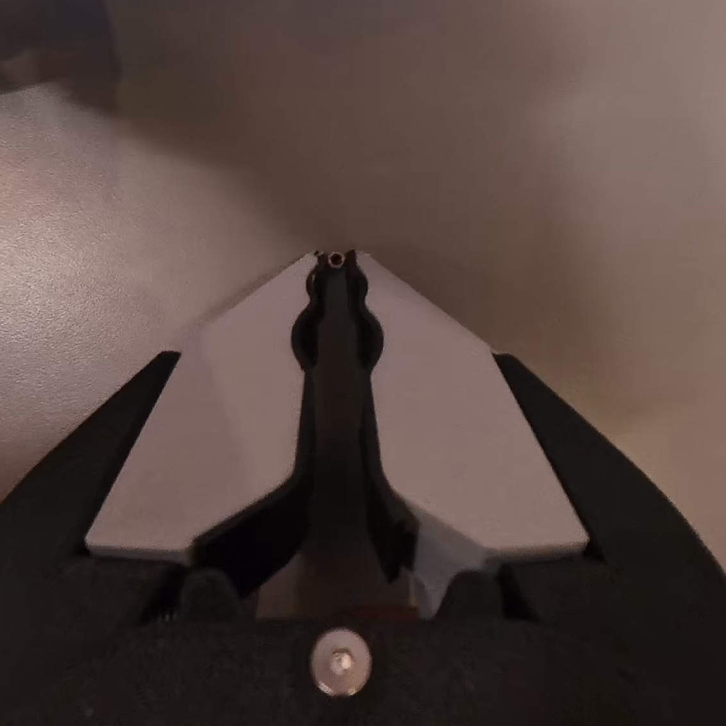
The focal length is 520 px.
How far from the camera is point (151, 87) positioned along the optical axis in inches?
6.10

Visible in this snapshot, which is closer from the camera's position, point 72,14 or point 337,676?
point 337,676

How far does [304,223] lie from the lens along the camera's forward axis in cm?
15.4

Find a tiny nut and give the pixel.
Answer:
(336,258)

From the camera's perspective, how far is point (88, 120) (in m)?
0.152

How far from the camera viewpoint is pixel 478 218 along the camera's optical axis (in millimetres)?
159

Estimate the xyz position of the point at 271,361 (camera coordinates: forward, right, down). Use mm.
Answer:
(93, -17, -1)

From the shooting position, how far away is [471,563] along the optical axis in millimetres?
68

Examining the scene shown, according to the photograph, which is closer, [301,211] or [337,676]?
[337,676]

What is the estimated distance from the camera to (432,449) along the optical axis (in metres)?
0.079

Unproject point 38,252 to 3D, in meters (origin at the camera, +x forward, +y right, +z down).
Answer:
(0.146, -0.097, -0.034)

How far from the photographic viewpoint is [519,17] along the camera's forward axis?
0.169 meters

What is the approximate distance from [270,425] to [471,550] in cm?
3.4

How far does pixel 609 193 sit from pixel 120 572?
0.166 m

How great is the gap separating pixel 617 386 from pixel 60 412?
0.158 meters

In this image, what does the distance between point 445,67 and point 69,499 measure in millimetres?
165

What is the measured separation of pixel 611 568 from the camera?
67 millimetres
